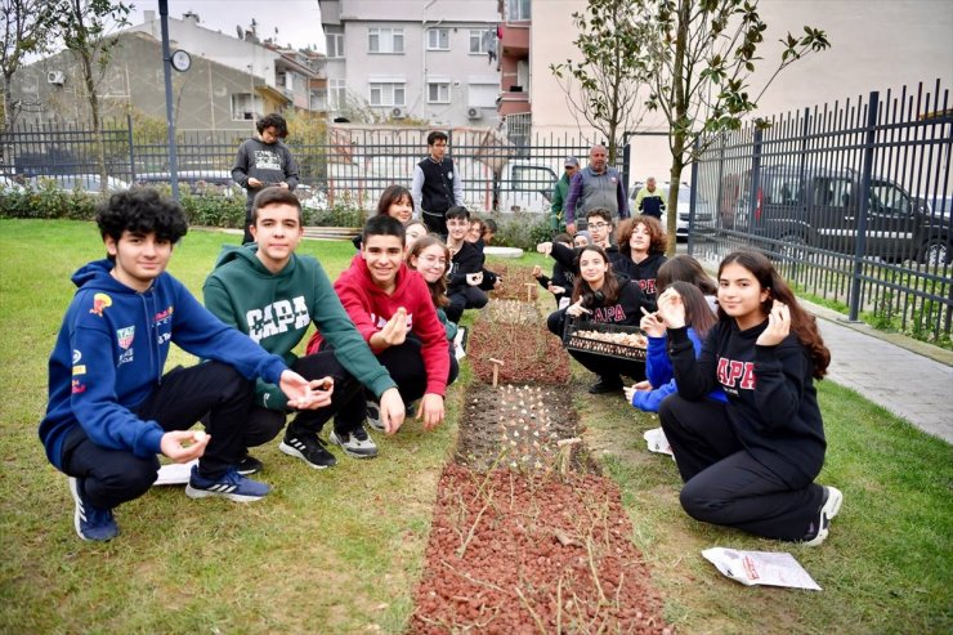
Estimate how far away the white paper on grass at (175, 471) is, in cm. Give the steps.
Edges: (153, 484), (196, 460)
Actual span ≈ 24.7 cm
Apparent span = √((196 - 153)² + (484 - 460)²) = 49 px
Focal length ≈ 730 px
Depth = focal length · actual span / apparent span = 730 · 24.7 / 49 = 368.0 cm
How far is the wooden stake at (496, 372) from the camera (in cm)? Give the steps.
Edges: (493, 357), (496, 387)
Actual span ≈ 23.4 cm
Apparent span = √((496 - 493)² + (387 - 357)²) = 30 px
Depth = focal length · actual span / apparent span = 730 · 23.4 / 30 = 569.4 cm
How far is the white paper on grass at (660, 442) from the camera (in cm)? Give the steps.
Edges: (658, 427), (672, 458)
Actual span ≈ 19.6 cm
Apparent span = √((672 - 658)² + (458 - 427)²) = 34 px
Depth = focal length · actual span / apparent span = 730 · 19.6 / 34 = 420.8 cm
